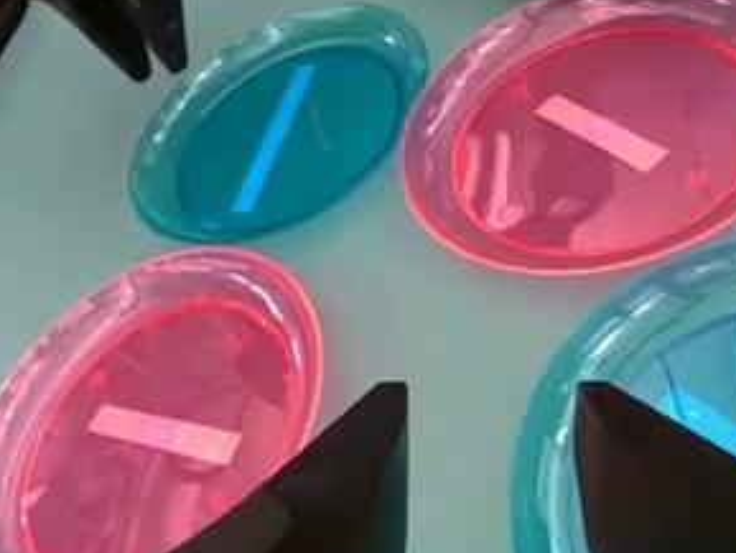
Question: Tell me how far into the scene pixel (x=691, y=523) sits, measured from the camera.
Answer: 0.070 m

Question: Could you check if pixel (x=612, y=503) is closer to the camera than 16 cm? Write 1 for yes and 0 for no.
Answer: 1

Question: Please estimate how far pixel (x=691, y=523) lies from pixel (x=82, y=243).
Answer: 0.375 m

